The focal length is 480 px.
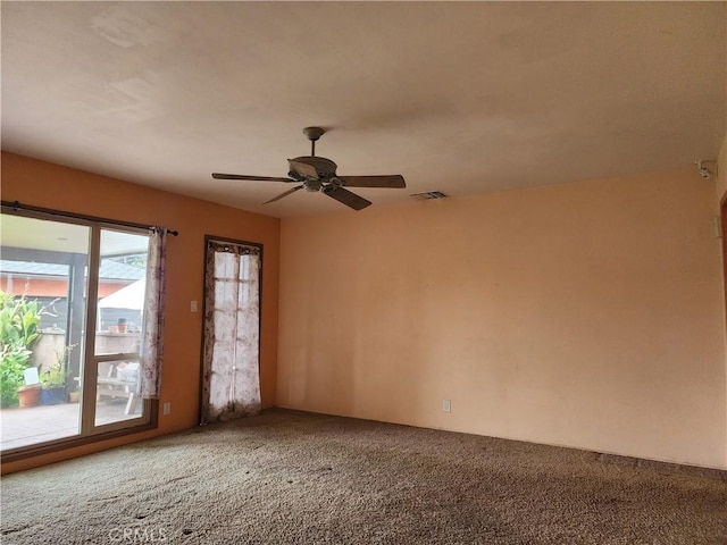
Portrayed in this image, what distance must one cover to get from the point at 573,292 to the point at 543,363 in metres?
0.73

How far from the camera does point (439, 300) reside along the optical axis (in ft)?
17.0

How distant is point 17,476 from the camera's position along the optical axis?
354cm

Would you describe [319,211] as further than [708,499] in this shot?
Yes

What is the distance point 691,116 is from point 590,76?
0.97 m

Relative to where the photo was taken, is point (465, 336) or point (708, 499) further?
point (465, 336)

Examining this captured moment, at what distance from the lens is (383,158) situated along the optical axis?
3781mm

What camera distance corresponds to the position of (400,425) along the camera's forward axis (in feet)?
17.1

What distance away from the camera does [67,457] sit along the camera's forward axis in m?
3.95

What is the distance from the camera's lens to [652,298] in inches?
161

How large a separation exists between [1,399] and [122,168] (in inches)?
81.1

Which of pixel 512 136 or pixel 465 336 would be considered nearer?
pixel 512 136

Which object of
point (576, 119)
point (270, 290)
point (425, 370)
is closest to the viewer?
point (576, 119)

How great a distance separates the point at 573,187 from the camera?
4488 millimetres

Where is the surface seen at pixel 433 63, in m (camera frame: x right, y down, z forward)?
(0.34, -1.02, 2.31)

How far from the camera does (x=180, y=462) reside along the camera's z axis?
387 cm

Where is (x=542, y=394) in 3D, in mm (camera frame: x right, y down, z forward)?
(1698, 1159, 4516)

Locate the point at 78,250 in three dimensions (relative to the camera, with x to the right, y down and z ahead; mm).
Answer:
(-2516, -196, 4207)

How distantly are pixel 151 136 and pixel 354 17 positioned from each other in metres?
2.01

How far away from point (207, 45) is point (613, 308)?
3845mm

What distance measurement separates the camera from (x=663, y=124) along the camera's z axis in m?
3.06

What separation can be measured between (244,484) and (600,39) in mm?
3440

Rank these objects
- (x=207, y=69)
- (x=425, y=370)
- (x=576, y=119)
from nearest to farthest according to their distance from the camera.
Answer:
1. (x=207, y=69)
2. (x=576, y=119)
3. (x=425, y=370)
